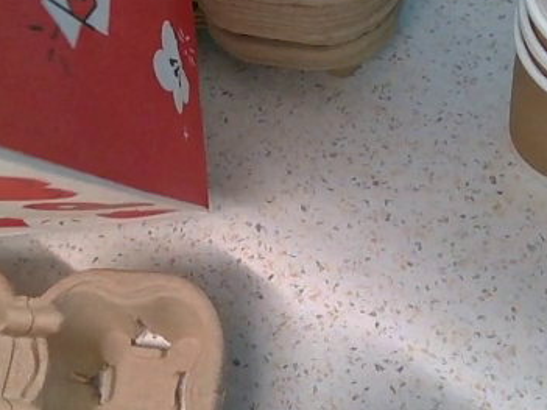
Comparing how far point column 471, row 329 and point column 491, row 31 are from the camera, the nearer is point column 471, row 329.
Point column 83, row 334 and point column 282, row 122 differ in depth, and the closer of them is point column 83, row 334.
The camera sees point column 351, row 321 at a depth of 12.1 in.
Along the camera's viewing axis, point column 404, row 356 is 11.7 in out.
